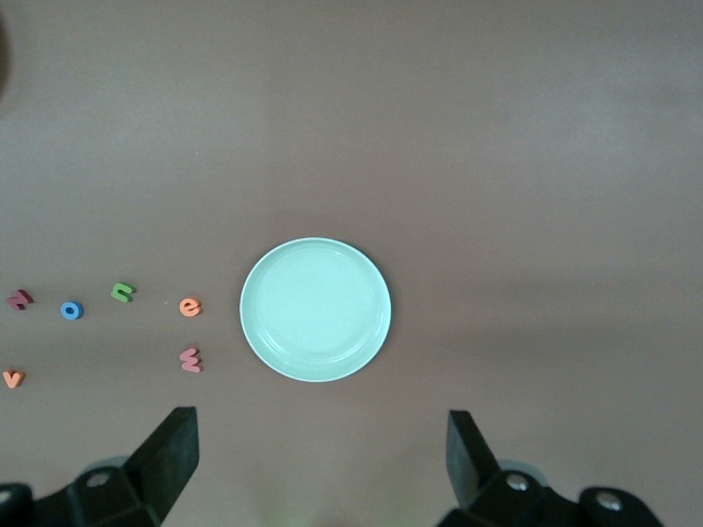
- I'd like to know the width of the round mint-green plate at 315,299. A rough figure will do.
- 8 inches wide.
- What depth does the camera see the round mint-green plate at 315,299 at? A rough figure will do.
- That's 23 inches.
